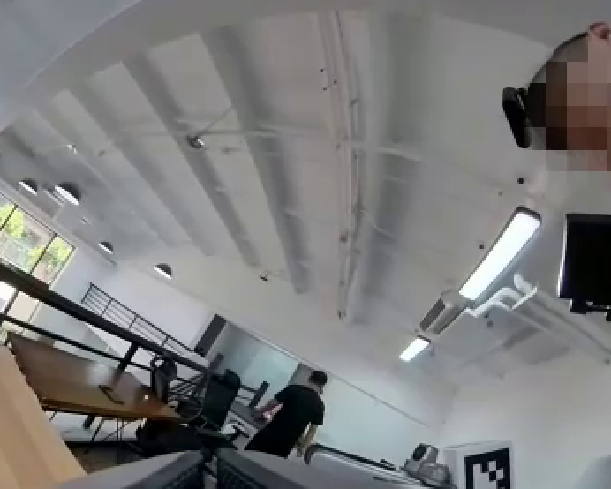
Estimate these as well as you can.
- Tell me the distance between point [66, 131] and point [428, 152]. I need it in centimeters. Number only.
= 615.1
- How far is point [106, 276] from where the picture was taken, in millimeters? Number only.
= 6070
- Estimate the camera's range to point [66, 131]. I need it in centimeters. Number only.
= 408.2
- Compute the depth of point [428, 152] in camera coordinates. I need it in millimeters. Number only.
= 2580
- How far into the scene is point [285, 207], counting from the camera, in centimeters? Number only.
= 438.7
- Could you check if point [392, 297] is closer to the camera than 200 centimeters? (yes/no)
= no
